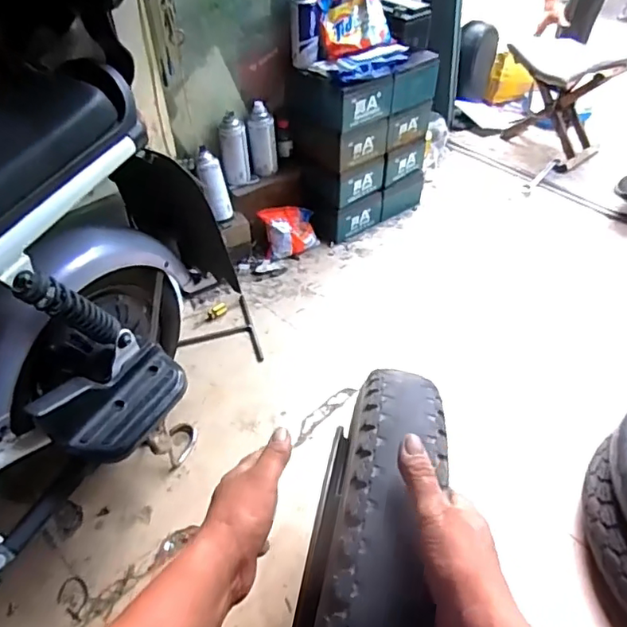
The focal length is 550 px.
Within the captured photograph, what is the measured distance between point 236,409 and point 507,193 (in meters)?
1.00

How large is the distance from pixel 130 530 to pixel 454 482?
566 millimetres

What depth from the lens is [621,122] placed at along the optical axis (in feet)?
6.52

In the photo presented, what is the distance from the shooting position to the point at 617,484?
828mm

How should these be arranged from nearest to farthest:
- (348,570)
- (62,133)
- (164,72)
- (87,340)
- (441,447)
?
(348,570), (441,447), (62,133), (87,340), (164,72)

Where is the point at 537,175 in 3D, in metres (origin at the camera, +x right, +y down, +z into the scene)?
(0.659, -0.406, 1.619)

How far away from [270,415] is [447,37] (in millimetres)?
1199

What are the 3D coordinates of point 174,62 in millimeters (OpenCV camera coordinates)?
(-269, -487, 1067)

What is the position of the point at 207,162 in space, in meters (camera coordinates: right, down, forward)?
(-0.237, -0.337, 1.229)

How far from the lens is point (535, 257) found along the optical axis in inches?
55.45

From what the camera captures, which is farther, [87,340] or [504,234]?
[504,234]

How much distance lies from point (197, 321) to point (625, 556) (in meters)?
0.89

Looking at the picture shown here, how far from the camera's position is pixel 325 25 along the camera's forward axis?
1200 millimetres

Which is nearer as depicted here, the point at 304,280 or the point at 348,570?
the point at 348,570

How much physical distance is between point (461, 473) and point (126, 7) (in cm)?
102.1

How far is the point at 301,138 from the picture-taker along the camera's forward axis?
134.6 cm

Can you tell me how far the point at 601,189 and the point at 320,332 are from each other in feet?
3.28

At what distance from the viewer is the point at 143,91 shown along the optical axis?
1.07m

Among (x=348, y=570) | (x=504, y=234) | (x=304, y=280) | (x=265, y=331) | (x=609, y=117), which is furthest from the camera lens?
(x=609, y=117)

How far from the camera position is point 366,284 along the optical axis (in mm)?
1339

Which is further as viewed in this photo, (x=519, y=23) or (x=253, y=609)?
(x=519, y=23)

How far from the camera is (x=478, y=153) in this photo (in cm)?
178.2

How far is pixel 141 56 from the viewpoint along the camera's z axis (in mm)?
1033
